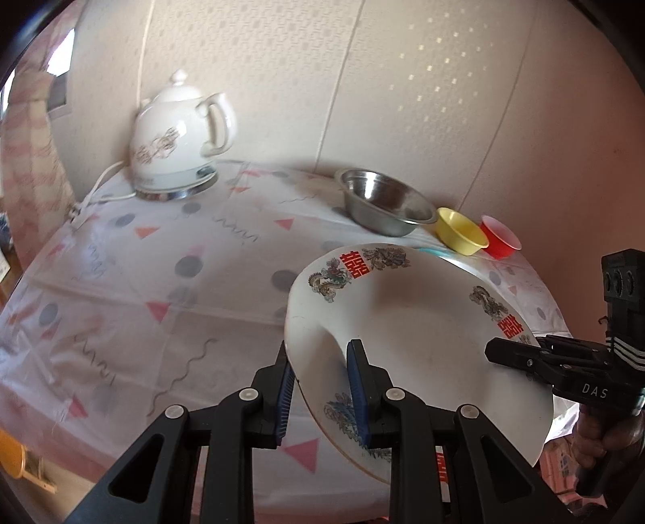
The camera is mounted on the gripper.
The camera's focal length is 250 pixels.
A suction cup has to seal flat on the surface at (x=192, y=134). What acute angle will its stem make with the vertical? 77 degrees
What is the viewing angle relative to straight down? 50 degrees
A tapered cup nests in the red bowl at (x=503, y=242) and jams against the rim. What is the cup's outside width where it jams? 10.2 centimeters
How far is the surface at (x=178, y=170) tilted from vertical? 2 degrees
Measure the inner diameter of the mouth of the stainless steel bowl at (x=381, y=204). 15.6 centimeters
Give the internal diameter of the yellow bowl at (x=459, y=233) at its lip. 10.4 centimeters
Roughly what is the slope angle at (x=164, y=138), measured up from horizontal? 76 degrees
